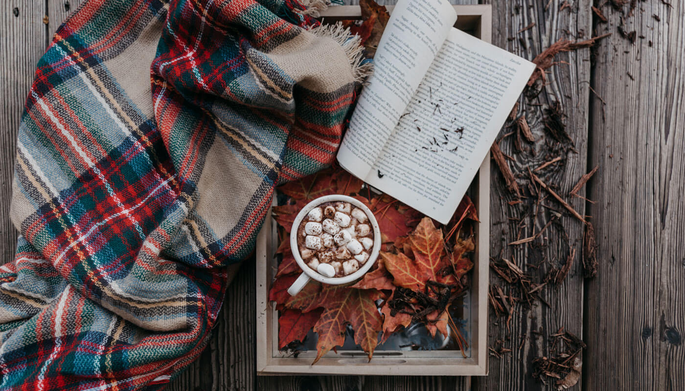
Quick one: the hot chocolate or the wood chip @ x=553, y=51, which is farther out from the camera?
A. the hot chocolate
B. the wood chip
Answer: B.
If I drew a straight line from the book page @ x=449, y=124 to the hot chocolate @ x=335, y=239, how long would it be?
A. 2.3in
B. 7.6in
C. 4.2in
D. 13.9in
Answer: B.
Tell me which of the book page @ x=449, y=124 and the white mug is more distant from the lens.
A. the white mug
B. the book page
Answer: B.
